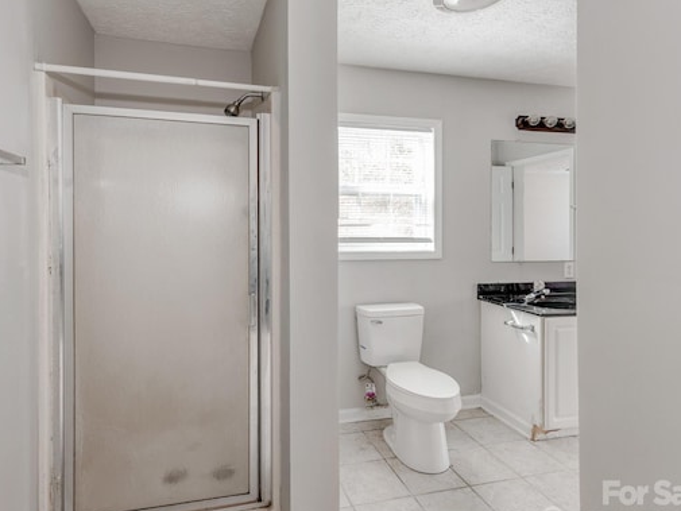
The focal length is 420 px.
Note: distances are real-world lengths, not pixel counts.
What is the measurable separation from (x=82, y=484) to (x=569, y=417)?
2.66 meters

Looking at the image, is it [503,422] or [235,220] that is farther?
[503,422]

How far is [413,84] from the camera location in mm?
2958

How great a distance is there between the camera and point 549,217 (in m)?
3.29

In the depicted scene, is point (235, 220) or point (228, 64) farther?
point (228, 64)

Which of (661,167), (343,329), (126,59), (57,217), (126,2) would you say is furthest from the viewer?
(343,329)

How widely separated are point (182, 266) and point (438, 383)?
60.3 inches

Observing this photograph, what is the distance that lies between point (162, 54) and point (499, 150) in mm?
2429

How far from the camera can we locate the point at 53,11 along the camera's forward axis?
1602mm

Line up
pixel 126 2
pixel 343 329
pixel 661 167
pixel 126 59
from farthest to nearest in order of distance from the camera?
pixel 343 329
pixel 126 59
pixel 126 2
pixel 661 167

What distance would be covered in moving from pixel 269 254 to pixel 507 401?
212 centimetres

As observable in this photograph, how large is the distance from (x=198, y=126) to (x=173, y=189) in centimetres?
29

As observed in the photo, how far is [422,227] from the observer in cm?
305

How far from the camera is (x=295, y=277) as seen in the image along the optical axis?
159cm

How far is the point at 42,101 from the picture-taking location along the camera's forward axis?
1447 mm

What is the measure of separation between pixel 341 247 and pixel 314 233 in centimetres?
127

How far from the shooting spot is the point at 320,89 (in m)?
1.59

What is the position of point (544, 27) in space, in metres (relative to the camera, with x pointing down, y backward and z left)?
(-1.28, -2.37, -1.13)

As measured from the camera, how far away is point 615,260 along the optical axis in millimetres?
747

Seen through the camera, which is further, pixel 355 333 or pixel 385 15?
pixel 355 333

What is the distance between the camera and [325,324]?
1.64 meters

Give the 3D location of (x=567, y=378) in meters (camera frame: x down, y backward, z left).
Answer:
(0.74, -2.70, -1.37)

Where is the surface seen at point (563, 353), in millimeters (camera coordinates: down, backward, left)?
(589, -2665, -1334)
